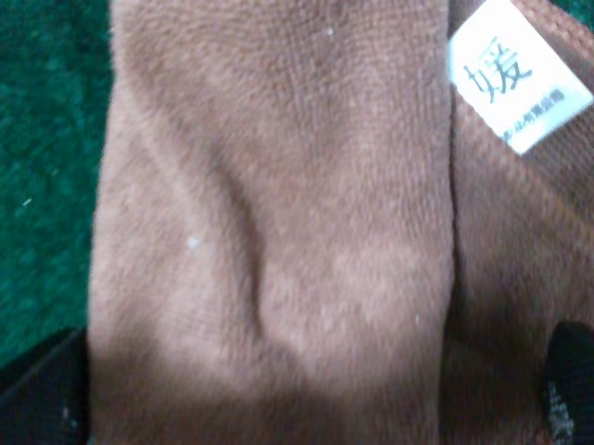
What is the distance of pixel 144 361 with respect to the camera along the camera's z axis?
115 mm

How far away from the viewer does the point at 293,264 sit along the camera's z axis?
4.53 inches

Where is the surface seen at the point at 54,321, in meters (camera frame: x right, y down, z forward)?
(-0.062, 0.026, 0.147)

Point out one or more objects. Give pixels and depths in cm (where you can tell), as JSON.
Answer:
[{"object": "brown cloth", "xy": [277, 232], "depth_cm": 11.5}, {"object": "white label", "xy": [515, 76]}]

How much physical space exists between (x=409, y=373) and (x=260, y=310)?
0.03 meters

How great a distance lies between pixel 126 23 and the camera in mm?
112

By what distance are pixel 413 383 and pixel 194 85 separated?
73 millimetres

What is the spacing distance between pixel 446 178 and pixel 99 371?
0.263 feet

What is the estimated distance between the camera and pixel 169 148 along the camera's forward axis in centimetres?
11.3

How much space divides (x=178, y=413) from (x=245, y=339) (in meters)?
0.02

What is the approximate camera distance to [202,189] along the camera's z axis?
112mm

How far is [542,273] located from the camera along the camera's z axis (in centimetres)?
11.9

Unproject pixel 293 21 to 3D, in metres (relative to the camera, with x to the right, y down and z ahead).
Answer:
(-0.001, -0.038, 0.108)

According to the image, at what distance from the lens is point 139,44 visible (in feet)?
0.37

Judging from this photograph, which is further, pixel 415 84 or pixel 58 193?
pixel 58 193

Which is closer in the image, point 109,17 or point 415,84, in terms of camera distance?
point 415,84

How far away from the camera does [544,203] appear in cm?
11.7
